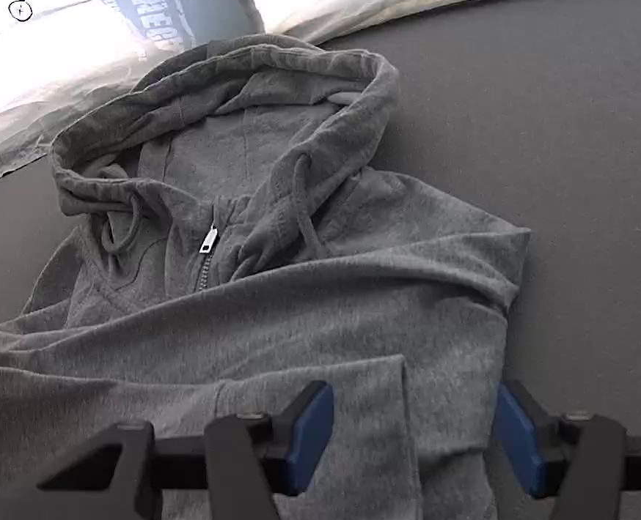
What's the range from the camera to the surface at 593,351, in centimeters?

~19.7 cm

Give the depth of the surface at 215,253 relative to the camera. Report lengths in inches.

~11.9 in

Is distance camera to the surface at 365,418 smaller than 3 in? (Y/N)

N

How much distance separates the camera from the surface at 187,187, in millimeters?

~376 mm

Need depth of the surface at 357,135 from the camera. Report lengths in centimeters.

~27.0 cm

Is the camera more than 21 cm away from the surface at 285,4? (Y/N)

Y

